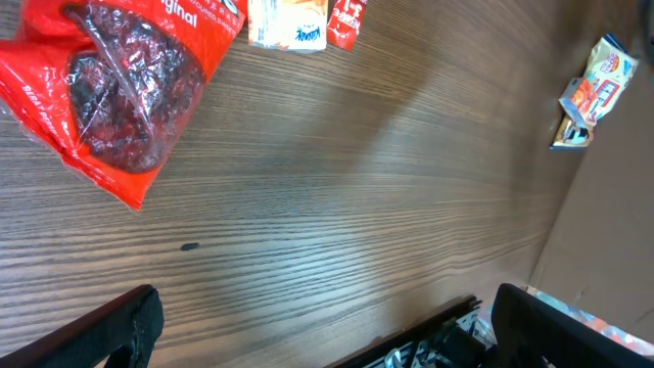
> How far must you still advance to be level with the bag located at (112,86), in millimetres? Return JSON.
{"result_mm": 80}
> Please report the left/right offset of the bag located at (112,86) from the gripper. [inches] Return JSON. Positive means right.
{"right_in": -3.8}
